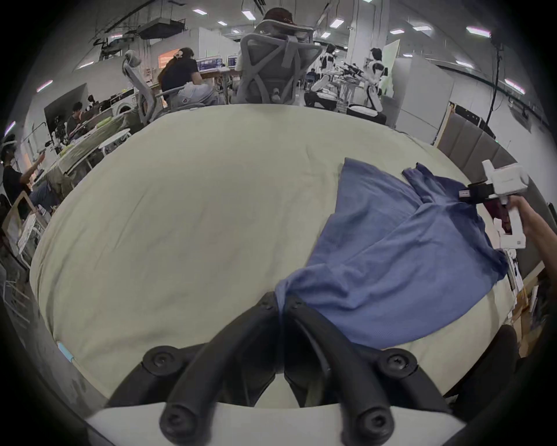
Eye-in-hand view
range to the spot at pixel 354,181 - 295 millimeters.
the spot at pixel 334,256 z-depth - 183 millimeters.
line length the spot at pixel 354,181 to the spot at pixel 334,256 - 185 millimeters.
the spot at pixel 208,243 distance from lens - 194 millimeters.
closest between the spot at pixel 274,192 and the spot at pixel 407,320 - The spot at pixel 407,320.
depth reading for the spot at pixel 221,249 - 190 millimeters.
